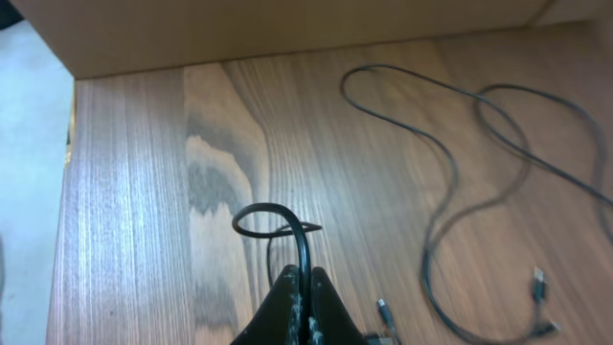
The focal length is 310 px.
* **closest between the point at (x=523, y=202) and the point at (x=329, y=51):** The point at (x=523, y=202)
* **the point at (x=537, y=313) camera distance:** 0.33 meters
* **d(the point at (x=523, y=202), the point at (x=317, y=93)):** 0.29 meters
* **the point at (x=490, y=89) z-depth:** 0.44 meters
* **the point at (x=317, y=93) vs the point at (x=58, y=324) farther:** The point at (x=317, y=93)
